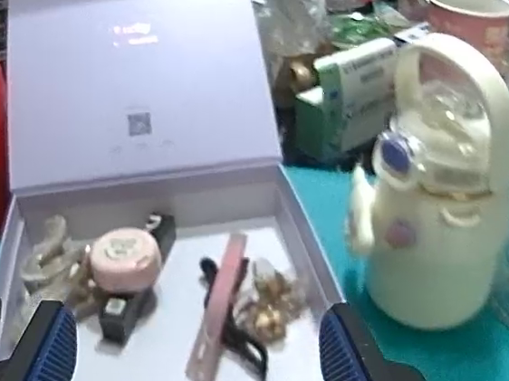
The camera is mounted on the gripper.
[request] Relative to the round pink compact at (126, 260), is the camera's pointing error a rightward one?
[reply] yes
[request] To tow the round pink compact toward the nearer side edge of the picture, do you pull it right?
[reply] no
